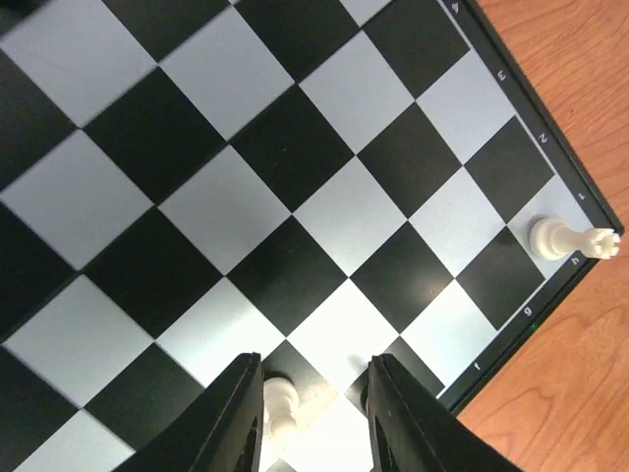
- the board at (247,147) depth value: 0.130 m.
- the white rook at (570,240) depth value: 0.145 m.
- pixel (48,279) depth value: 0.120 m.
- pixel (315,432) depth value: 0.144 m.
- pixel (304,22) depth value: 0.132 m.
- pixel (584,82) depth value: 0.179 m.
